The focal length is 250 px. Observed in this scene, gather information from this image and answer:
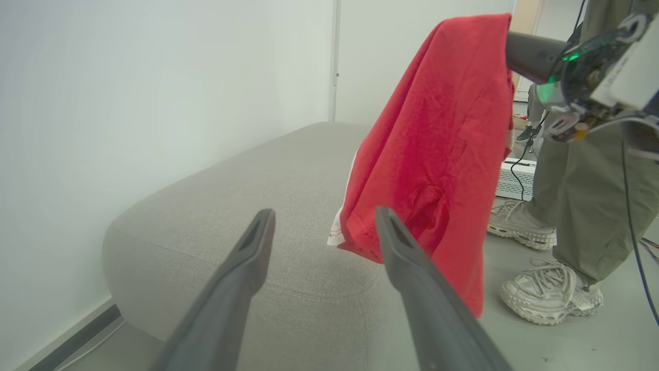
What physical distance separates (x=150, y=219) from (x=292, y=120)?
0.96m

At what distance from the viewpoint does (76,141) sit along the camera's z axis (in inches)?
19.36

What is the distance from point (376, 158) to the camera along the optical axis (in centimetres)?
23.3

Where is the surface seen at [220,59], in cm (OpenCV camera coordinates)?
(-35.2, -43.2, 78.0)

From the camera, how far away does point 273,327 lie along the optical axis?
1.127 ft

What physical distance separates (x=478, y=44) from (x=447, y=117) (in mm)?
52

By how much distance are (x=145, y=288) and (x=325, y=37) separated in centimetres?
147.6

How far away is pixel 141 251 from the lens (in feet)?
1.38

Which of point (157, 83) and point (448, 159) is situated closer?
point (448, 159)

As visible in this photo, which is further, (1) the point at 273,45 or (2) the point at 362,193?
(1) the point at 273,45

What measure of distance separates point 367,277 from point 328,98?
58.02 inches

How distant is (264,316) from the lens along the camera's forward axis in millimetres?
346

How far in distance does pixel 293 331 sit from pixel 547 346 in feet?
2.12

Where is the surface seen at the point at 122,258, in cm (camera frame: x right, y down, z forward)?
(-37.5, 11.3, 43.5)

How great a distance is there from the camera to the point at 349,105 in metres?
1.57

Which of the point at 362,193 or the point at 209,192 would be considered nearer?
the point at 362,193

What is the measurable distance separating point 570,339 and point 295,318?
718 millimetres

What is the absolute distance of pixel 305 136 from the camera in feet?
2.97

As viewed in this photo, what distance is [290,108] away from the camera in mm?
1257

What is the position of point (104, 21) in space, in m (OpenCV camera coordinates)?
(-0.462, -0.356, 0.477)

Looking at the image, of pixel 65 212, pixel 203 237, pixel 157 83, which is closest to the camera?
pixel 203 237

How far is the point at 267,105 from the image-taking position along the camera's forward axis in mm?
1089

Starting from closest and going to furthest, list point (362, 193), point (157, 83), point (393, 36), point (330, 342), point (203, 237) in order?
1. point (362, 193)
2. point (330, 342)
3. point (203, 237)
4. point (157, 83)
5. point (393, 36)
